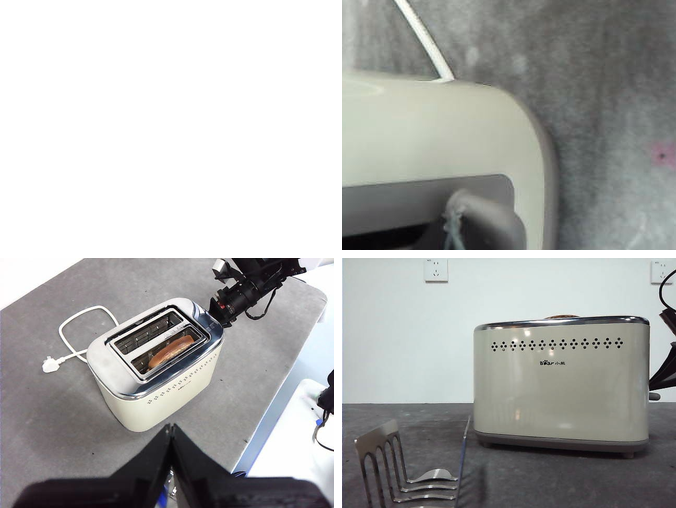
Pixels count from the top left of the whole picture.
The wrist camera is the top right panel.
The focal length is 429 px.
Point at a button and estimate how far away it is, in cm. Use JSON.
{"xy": [482, 210], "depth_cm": 13.4}
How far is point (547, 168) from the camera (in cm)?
17.9
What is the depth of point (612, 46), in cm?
17.0
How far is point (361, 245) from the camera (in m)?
0.124
